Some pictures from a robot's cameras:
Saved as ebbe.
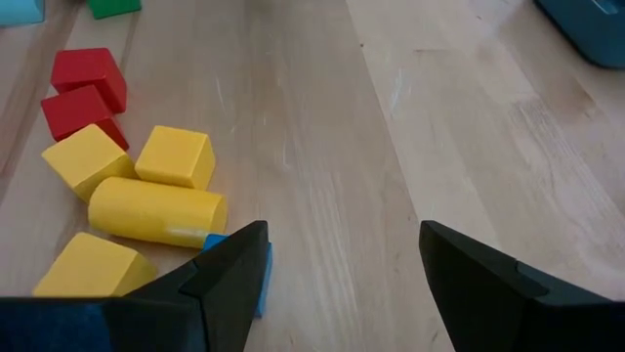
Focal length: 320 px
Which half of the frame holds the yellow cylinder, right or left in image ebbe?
left
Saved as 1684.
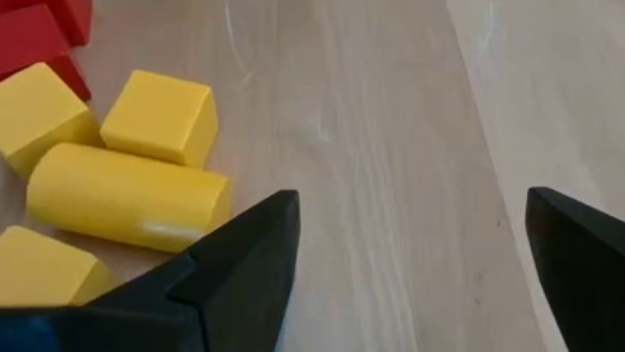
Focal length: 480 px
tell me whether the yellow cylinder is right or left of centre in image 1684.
left
